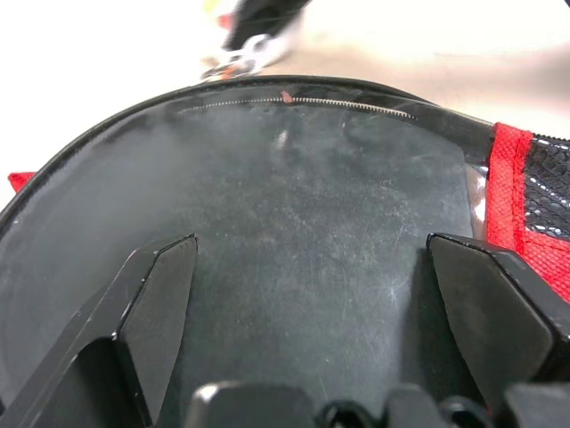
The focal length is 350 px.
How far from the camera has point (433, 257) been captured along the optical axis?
0.103 meters

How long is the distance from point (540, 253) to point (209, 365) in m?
0.099

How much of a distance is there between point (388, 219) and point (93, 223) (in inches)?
3.91

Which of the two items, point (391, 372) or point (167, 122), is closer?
point (391, 372)

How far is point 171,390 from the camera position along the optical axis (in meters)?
0.085

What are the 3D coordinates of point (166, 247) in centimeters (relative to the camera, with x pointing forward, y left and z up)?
(8.3, 2.8, -0.7)

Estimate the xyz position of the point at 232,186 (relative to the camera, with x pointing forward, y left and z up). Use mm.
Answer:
(127, 19, 11)

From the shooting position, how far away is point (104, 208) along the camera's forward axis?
0.122m

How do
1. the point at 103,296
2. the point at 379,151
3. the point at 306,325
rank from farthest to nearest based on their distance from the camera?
the point at 379,151 → the point at 306,325 → the point at 103,296

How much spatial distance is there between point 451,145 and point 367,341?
0.267ft

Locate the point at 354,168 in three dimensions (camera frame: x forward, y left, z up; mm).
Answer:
(130, -26, 18)

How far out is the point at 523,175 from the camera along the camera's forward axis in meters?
0.118

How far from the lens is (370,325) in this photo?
0.307 feet

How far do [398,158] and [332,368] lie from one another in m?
0.079

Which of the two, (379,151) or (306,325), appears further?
(379,151)

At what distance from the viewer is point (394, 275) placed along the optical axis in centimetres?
10.3

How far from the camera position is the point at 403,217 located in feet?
0.378

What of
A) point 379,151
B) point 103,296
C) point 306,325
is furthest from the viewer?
point 379,151

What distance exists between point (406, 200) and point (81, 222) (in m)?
0.111

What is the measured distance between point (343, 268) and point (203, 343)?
4.5cm

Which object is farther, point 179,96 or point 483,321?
point 179,96

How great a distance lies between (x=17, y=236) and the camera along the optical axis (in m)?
0.113

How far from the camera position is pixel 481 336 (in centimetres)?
7.5
